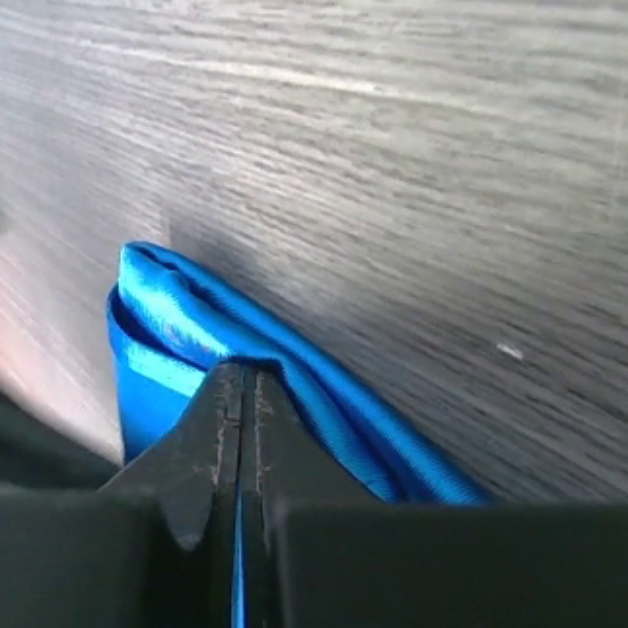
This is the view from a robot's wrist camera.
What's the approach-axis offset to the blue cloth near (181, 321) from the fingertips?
1.7cm
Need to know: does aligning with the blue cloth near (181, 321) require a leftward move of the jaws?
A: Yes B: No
A
